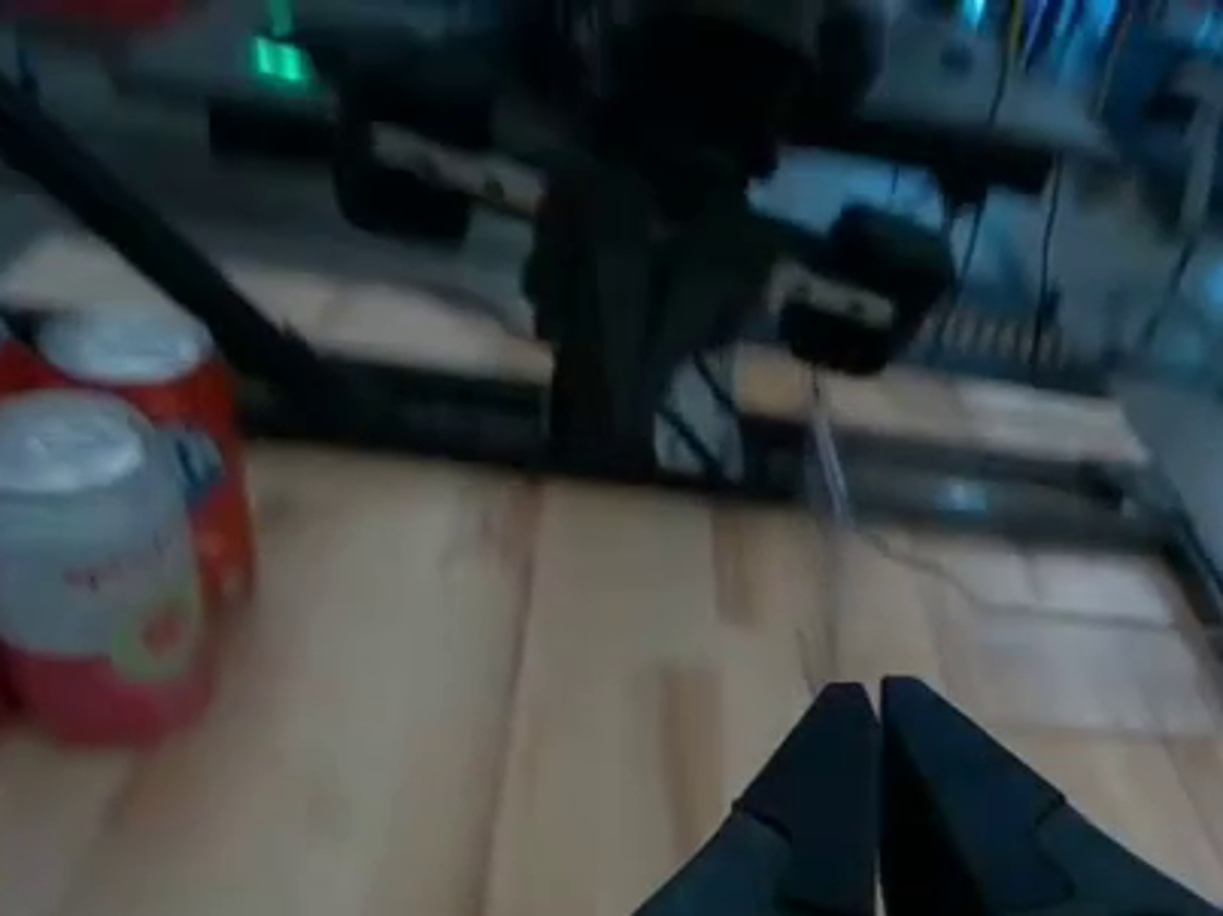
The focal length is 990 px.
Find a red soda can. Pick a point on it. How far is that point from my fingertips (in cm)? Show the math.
Where the fingertips would meet: pixel (848, 720), depth ≈ 10.9 cm
Red soda can: pixel (132, 353), depth ≈ 36.2 cm
Forward = object depth - fingertip depth = 36.2 - 10.9 = 25.3 cm
Right of the fingertips ≈ -24.0 cm
Down from the fingertips ≈ -9.2 cm
Distance = √(forward² + right² + down²) = √(25.3² + (-24.0)² + (-9.2)²) = 36.1 cm
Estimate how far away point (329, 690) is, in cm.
41.7
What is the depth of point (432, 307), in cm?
66.5
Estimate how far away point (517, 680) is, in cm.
44.3
